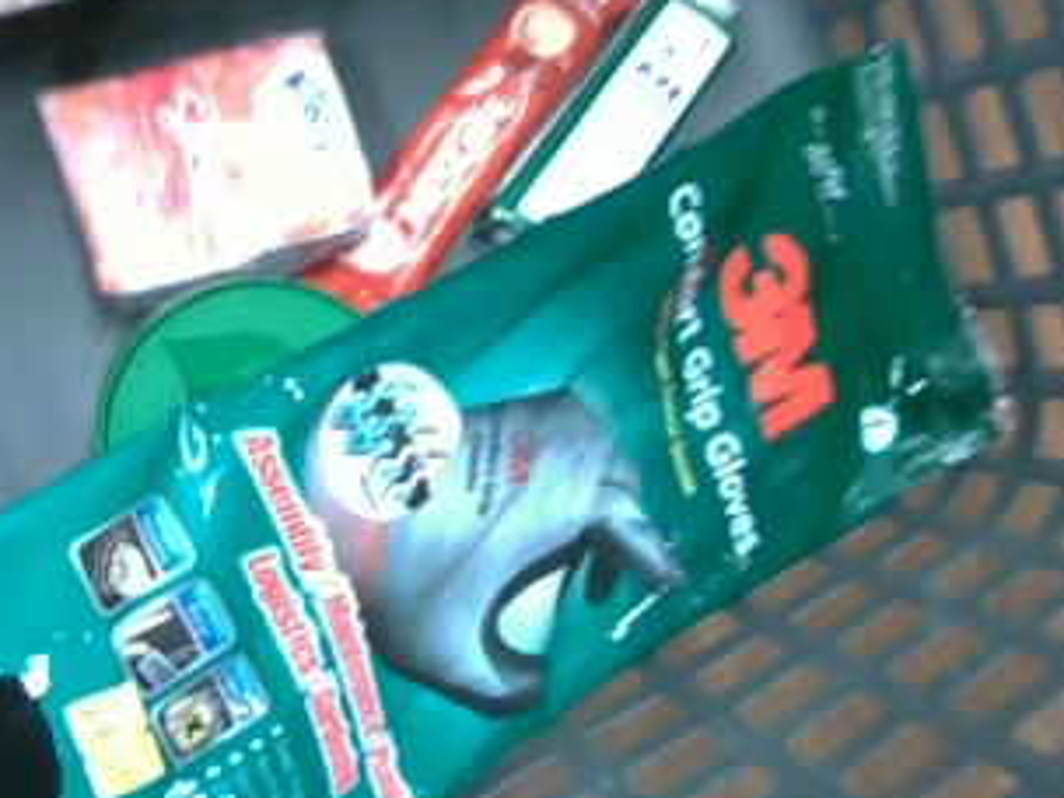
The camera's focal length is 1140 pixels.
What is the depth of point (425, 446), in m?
0.242
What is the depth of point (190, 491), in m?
0.208
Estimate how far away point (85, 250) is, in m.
0.297
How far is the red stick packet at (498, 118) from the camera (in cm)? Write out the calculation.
Physical size ~ 2.7 cm
Endpoints: (454, 86), (527, 140)
Size in the image = sqrt((527 - 454)**2 + (140 - 86)**2) = 91 px
Depth = focal length * physical size / size in the image = 1140 * 2.7 / 91 = 33.8 cm
